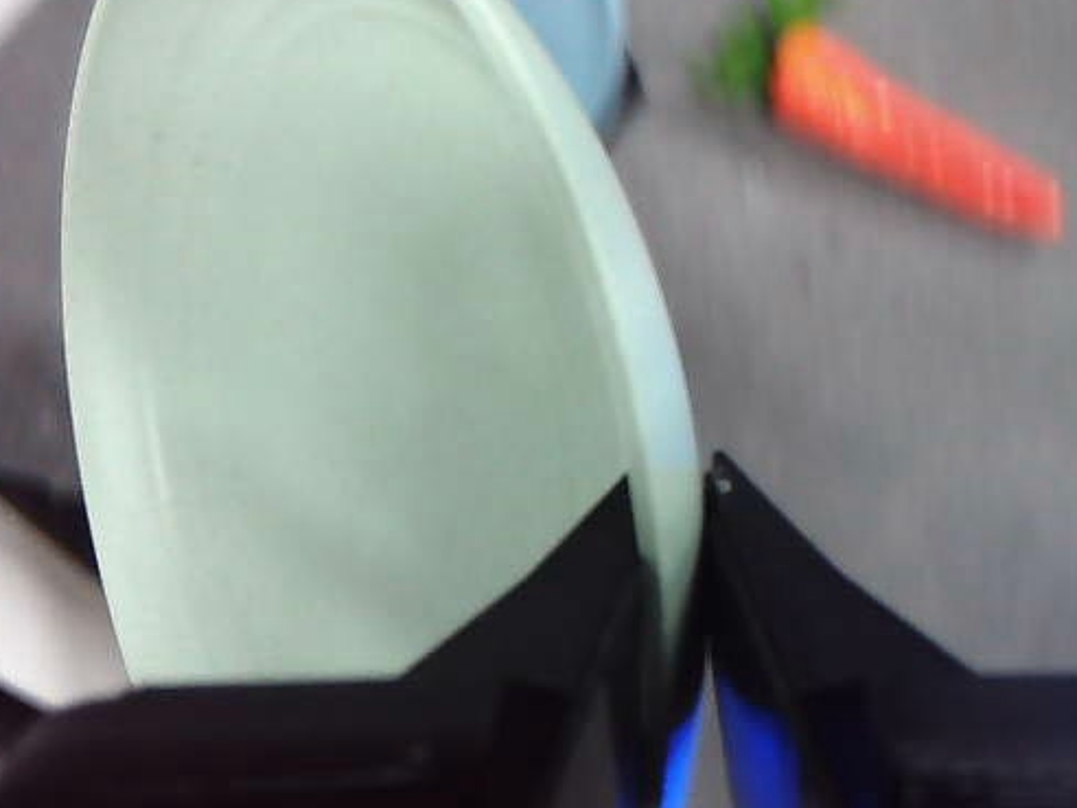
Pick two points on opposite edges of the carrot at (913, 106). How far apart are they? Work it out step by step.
True size ≈ 17.7 cm
Endpoints: (742, 14), (1058, 185)
Apparent size = √((1058 − 742)² + (185 − 14)²) = 359 px
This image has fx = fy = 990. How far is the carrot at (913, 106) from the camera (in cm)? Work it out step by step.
Depth = focal length × true size ÷ apparent size = 990 × 17.7 ÷ 359 = 48.8 cm
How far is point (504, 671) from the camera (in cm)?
7.9
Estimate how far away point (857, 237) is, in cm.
44.8
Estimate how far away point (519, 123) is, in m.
0.107
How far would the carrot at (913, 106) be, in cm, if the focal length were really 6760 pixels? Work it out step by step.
Depth = focal length × true size ÷ apparent size = 6760 × 17.7 ÷ 359 = 333.3 cm
